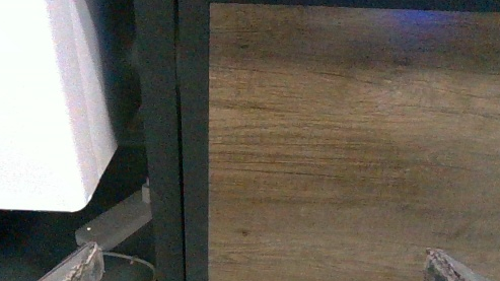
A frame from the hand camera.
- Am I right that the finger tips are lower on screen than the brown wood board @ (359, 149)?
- Yes
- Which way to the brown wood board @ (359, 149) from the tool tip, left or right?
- Right
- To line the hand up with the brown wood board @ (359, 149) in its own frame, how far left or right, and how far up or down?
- 13.5 centimetres right, then 12.5 centimetres down
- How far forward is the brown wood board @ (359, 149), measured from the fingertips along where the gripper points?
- 31.3 centimetres
